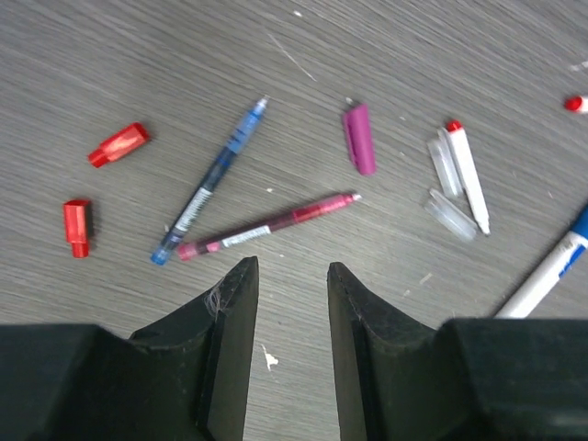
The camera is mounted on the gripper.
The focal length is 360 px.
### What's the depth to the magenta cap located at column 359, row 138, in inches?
8.5 in

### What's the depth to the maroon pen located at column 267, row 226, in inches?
8.9 in

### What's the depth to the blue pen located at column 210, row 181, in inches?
8.3 in

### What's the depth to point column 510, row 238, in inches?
10.3 in

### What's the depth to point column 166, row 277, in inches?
9.2 in

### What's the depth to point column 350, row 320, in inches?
3.4 in

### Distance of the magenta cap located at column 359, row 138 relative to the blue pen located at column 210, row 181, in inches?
3.6 in

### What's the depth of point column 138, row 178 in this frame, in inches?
8.4 in

